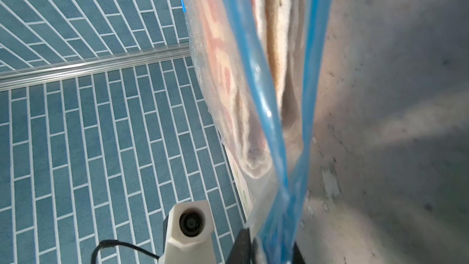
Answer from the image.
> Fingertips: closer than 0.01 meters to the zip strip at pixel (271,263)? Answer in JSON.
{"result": false}
